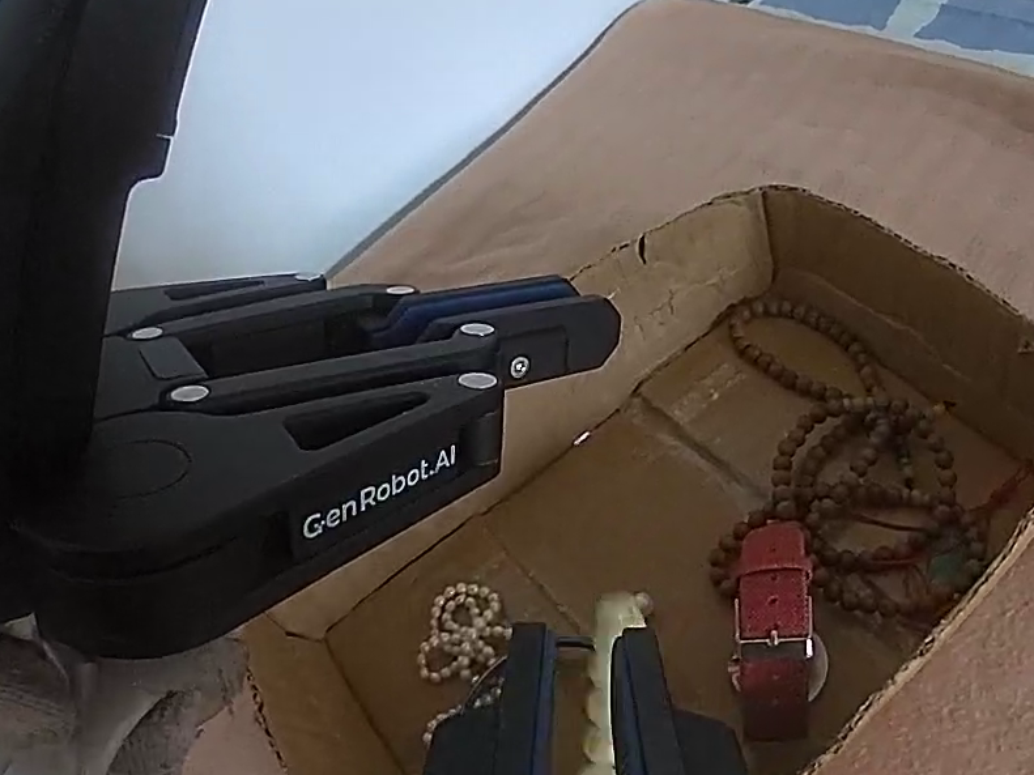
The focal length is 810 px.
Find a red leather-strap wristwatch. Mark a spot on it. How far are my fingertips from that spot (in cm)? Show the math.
Where the fingertips would meet: at (573, 658), depth ≈ 12.9 cm
Red leather-strap wristwatch: at (771, 616), depth ≈ 20.3 cm
Ahead = object depth − fingertip depth = 20.3 − 12.9 = 7.4 cm
Right of the fingertips ≈ 5.2 cm
Down from the fingertips ≈ 1.1 cm
Straight-line distance = √(ahead² + right² + down²) = √(7.4² + 5.2² + 1.1²) = 9.1 cm
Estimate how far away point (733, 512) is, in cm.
28.6
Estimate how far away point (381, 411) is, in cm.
13.0
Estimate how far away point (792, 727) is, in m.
0.202
